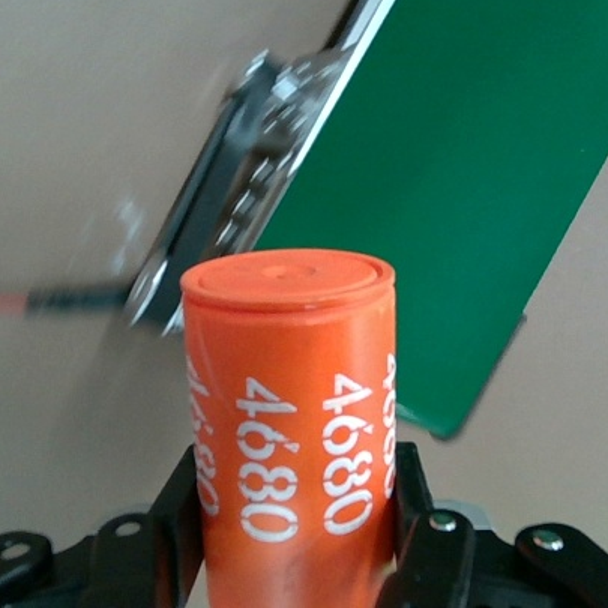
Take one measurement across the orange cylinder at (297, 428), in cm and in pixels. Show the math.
True span: about 4.1 cm
Endpoints: (194, 428), (394, 428)
Span in pixels = 394 - 194 = 200 px
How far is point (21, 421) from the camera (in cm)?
27.3
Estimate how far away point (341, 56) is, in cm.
24.0
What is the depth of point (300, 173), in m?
0.24
